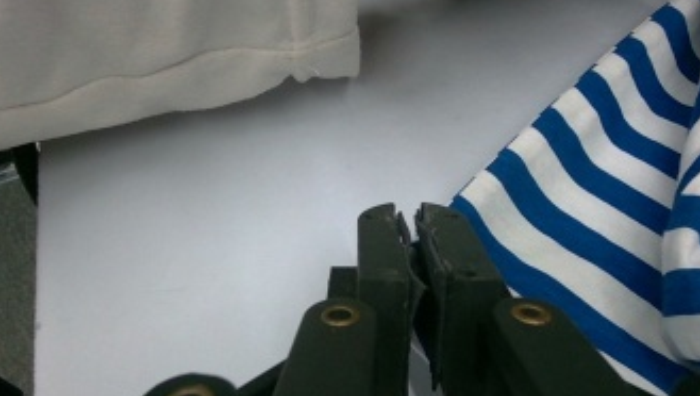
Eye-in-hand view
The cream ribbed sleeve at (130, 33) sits 14.8 cm from the camera.
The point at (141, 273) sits 14.3 cm from the camera.
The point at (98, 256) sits 14.7 cm from the camera.
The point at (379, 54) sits 18.9 cm from the camera.
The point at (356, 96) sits 17.7 cm from the camera.
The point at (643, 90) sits 17.5 cm from the camera.
